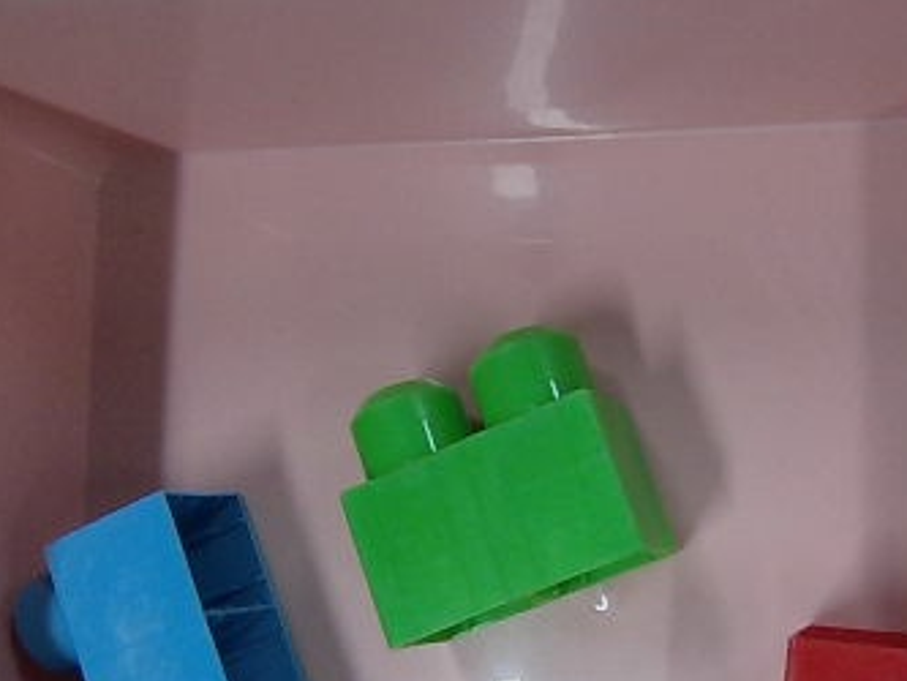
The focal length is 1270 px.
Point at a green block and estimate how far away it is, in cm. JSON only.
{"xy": [505, 516], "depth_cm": 27.7}
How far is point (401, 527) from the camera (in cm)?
28.4
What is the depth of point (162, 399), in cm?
34.0
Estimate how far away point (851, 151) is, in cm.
29.4
